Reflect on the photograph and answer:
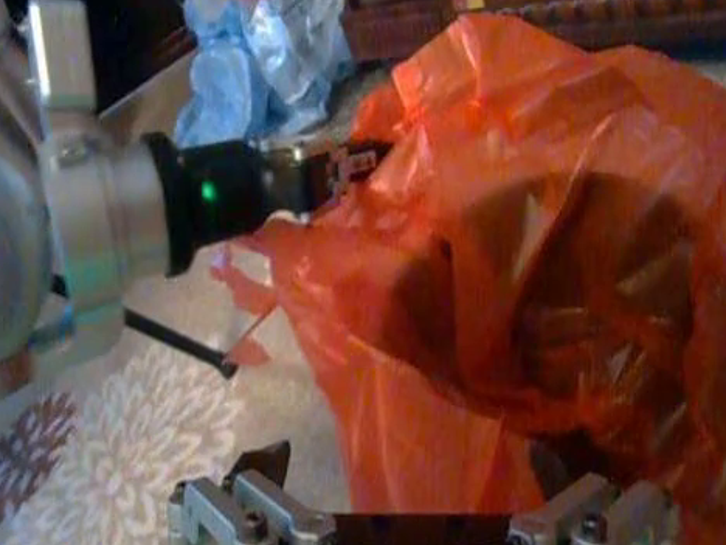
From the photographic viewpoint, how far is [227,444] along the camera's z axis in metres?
0.69

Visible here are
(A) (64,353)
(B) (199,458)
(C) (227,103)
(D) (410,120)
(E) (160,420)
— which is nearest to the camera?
(A) (64,353)

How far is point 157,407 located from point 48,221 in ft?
1.97

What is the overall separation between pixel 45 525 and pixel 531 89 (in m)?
0.81

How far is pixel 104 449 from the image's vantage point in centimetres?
79.2

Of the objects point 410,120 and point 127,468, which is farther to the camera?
point 127,468

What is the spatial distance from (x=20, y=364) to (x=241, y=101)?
909 millimetres

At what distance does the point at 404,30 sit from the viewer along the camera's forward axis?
0.94 m

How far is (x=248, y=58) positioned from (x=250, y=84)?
4.1cm

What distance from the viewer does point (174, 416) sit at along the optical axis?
2.525 ft

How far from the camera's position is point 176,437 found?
0.74 meters

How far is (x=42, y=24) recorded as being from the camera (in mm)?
253

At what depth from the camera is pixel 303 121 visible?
1123 millimetres

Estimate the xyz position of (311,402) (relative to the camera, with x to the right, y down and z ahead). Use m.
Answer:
(-0.069, 0.132, 0.684)

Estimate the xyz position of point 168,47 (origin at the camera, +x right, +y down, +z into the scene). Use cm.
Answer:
(-73.9, -64.2, 196.9)

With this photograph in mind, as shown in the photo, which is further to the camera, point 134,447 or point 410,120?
point 134,447

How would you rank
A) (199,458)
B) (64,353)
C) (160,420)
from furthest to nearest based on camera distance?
(160,420) > (199,458) > (64,353)

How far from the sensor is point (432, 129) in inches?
12.96

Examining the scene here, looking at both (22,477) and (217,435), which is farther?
(22,477)

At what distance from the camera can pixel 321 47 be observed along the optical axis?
1.07 metres

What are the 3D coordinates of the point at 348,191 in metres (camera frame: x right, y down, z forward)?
(-0.010, -0.042, 0.353)

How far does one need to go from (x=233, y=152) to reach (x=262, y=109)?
2.859ft

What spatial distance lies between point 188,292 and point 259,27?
1.436 ft
